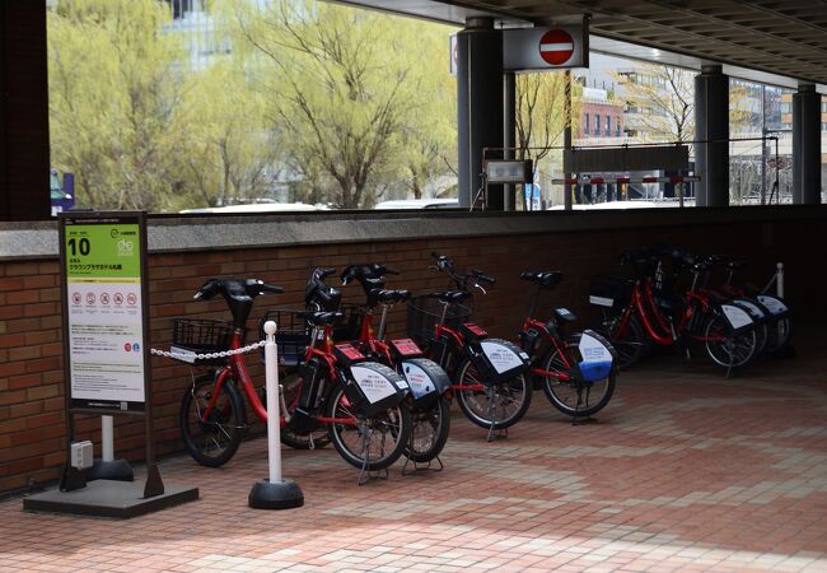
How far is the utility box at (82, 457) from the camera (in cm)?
810.9
